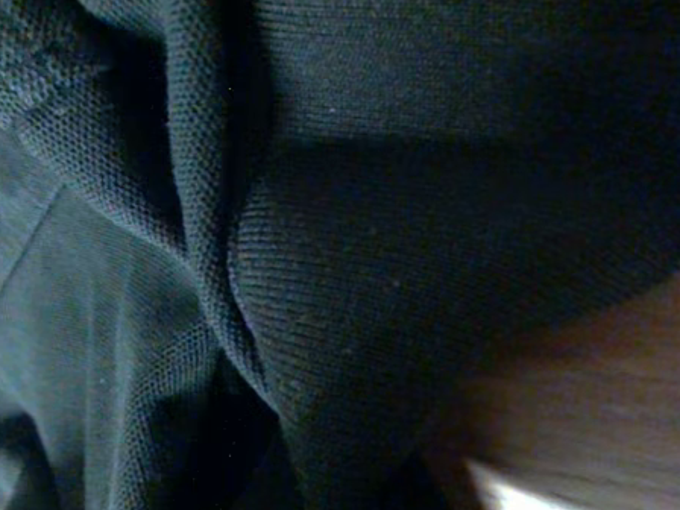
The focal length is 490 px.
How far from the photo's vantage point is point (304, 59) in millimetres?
75

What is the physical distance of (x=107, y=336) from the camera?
115 millimetres

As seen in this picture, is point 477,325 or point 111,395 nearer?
point 477,325

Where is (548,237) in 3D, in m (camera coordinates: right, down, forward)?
(0.027, -0.002, 0.062)

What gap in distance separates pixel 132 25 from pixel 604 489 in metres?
0.112

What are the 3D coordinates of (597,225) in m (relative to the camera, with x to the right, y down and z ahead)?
(0.032, -0.004, 0.061)

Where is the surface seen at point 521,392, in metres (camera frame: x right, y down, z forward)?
(0.029, 0.022, 0.077)

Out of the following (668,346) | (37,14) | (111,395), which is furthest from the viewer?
(111,395)

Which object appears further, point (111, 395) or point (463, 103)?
point (111, 395)

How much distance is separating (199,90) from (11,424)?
138 mm

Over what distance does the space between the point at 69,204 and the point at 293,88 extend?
0.245 ft

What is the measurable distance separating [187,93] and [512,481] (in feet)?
0.276

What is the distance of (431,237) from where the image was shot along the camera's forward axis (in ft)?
0.219

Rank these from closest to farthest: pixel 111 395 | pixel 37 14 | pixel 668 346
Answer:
pixel 668 346
pixel 37 14
pixel 111 395

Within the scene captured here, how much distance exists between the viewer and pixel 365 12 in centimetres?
7.0

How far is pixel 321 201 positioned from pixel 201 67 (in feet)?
0.096

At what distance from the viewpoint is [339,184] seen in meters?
0.073

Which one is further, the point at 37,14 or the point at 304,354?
the point at 37,14

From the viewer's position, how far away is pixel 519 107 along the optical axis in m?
0.063

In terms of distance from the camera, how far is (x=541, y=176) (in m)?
0.063

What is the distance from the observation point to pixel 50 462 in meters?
0.136

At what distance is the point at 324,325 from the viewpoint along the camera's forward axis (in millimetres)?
70
